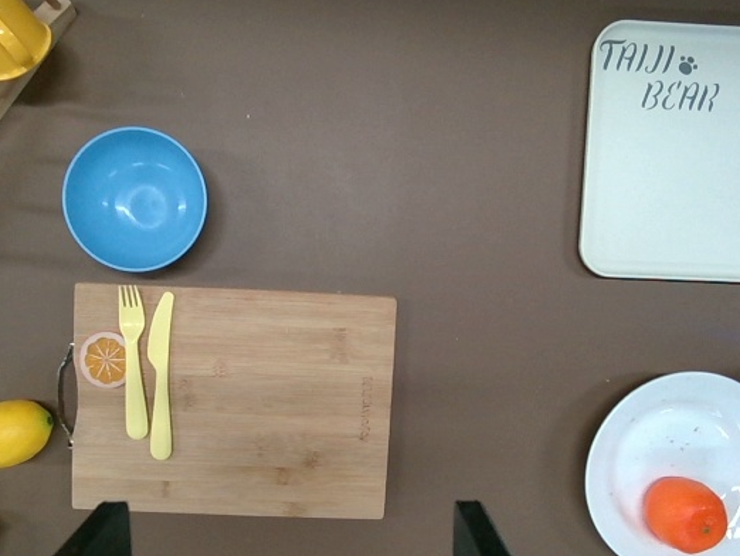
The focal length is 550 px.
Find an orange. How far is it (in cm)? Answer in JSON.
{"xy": [684, 512], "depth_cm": 55.7}
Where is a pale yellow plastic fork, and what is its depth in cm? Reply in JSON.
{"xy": [132, 321], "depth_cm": 55.4}
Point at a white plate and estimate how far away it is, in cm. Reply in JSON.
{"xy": [696, 426], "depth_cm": 60.0}
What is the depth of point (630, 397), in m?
0.577
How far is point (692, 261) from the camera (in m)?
0.591
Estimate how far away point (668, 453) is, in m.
0.601
